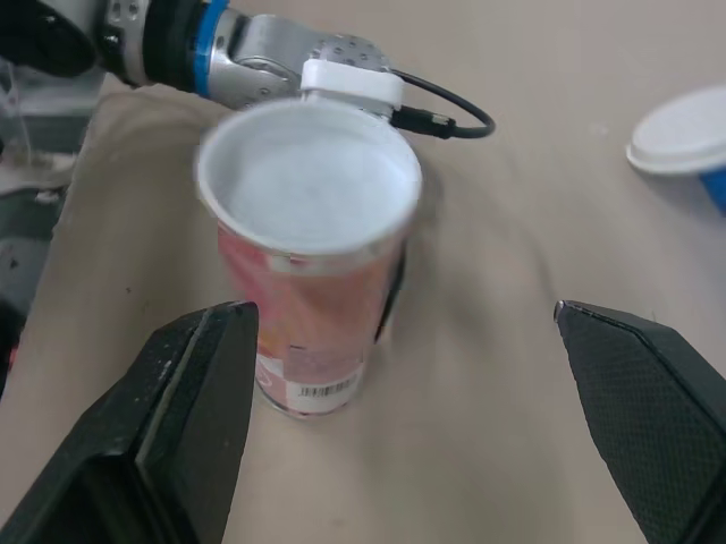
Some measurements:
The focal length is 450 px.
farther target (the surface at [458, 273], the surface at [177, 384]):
The surface at [458, 273]
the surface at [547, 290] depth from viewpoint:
305 millimetres
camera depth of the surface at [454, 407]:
249 millimetres
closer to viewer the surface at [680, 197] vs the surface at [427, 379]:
The surface at [427, 379]
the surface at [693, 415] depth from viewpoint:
61 millimetres
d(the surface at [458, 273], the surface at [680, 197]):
230 millimetres
